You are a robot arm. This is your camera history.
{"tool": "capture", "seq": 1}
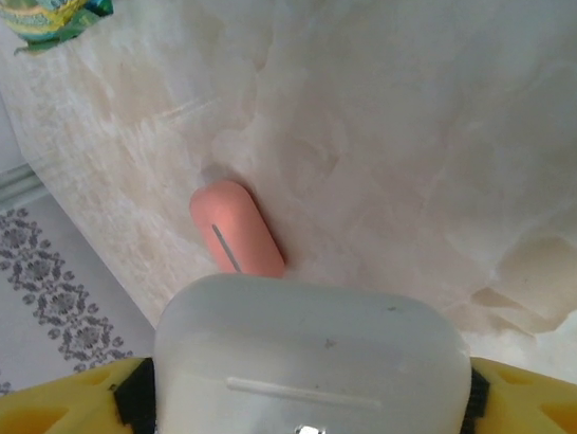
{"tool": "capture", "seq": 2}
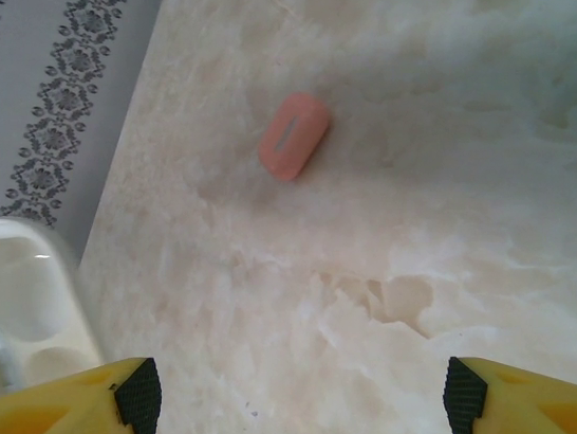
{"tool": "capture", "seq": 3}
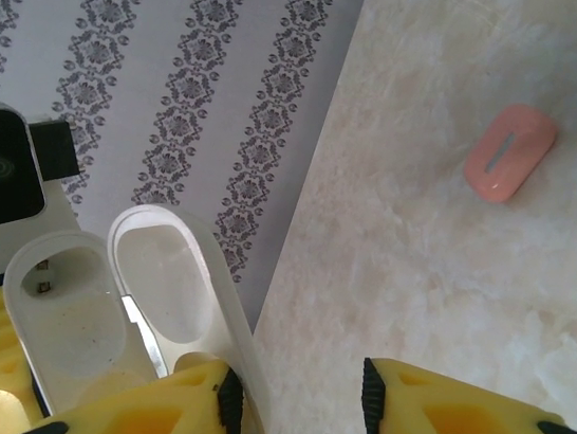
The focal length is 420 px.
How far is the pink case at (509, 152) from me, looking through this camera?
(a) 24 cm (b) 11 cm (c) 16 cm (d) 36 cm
(a)
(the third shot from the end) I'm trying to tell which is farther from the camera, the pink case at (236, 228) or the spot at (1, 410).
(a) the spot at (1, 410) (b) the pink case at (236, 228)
(b)
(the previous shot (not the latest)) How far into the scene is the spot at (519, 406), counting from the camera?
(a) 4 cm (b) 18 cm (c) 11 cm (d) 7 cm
(d)
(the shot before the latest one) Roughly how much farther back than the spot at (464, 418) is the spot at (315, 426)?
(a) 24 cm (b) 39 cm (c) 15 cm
(c)
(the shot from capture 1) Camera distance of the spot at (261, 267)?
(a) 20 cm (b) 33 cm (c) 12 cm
(a)
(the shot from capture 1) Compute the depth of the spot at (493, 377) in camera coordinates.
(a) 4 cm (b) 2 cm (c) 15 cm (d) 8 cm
(d)
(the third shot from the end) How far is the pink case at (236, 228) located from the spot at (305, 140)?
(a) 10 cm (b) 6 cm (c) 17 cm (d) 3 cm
(b)
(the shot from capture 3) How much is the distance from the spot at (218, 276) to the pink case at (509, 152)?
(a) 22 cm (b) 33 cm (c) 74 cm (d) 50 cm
(a)
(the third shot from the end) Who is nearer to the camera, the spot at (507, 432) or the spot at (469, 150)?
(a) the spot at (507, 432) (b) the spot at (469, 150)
(a)
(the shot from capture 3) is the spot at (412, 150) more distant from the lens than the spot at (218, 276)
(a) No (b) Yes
(b)
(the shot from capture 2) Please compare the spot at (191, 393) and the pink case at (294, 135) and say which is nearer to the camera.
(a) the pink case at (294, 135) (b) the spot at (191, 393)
(a)
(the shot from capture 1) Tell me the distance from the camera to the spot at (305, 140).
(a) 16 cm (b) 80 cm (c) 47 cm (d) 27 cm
(a)
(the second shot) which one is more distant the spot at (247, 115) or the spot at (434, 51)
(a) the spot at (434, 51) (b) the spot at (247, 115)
(b)
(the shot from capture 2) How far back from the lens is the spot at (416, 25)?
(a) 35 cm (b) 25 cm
(b)
